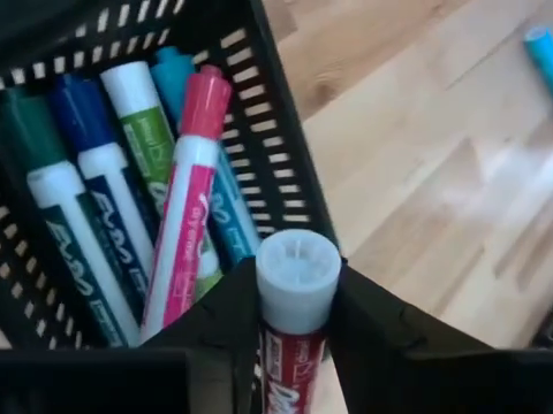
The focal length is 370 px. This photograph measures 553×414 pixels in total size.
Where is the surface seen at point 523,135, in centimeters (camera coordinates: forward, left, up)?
(36.6, -23.5, 6.9)

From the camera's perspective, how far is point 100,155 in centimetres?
13.4

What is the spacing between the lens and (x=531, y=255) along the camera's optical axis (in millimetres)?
394

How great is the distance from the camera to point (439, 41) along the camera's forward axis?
0.283m

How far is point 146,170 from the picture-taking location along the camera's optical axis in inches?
5.55

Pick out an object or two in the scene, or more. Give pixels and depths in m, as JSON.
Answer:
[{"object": "red-labelled marker", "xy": [293, 301], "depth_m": 0.081}]

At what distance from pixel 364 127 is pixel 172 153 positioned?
0.474 feet

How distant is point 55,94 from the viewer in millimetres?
127

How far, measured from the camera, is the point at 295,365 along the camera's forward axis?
97 millimetres

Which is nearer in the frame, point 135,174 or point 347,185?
point 135,174

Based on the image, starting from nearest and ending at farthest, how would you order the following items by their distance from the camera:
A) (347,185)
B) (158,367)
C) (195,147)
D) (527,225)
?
(158,367) < (195,147) < (347,185) < (527,225)

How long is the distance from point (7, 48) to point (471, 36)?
0.323 m

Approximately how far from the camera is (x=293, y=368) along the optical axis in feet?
0.321

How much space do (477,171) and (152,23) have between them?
28.9 cm

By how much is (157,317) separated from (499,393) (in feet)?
0.404

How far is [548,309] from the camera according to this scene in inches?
16.75

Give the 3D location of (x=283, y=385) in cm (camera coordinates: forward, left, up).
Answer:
(10.4, -0.2, -5.0)
